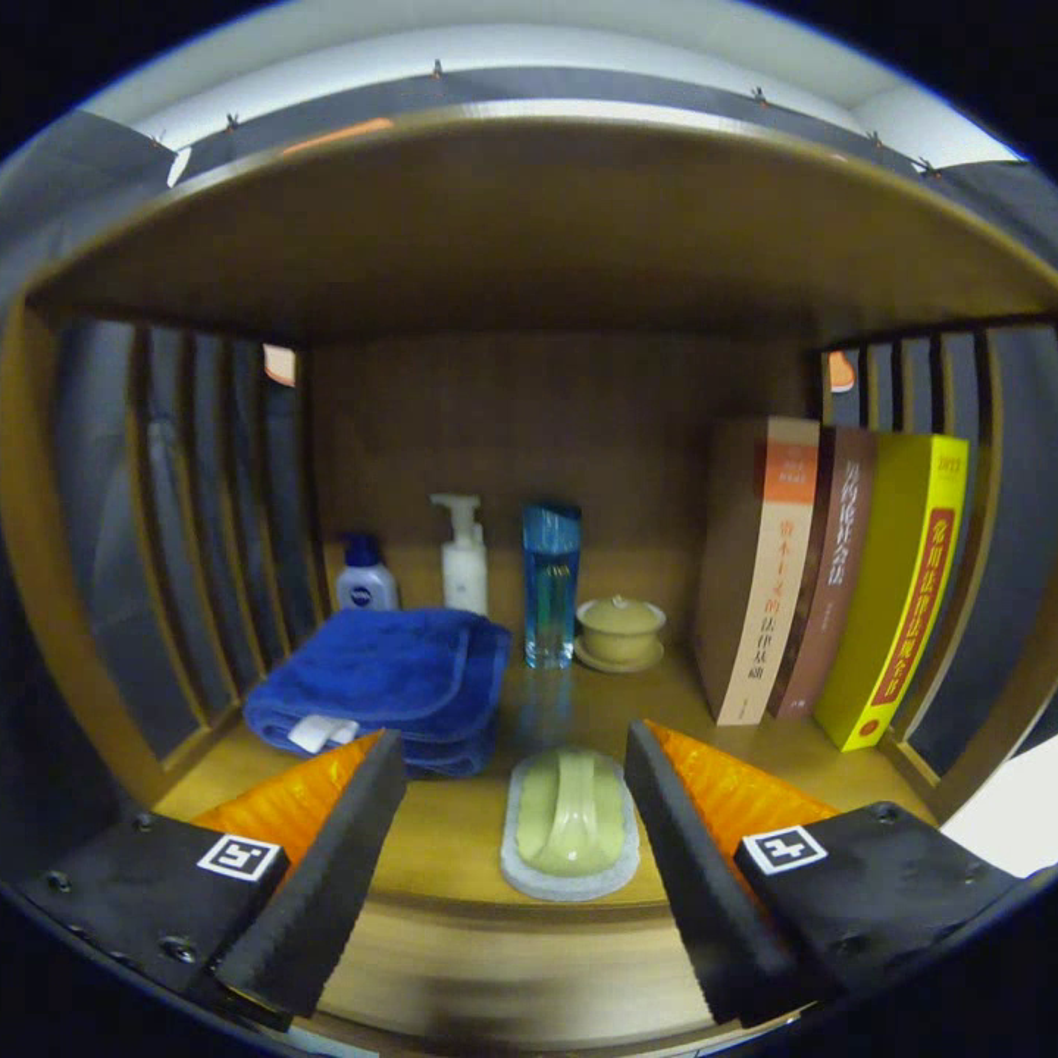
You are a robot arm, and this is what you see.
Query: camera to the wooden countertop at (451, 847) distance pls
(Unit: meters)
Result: 0.240
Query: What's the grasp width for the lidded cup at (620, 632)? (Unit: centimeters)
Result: 7.7
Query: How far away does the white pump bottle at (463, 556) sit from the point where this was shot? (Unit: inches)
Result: 18.4
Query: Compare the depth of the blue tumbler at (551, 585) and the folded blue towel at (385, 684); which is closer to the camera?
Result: folded blue towel
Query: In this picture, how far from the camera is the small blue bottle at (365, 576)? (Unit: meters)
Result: 0.475
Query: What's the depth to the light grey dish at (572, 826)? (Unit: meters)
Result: 0.205
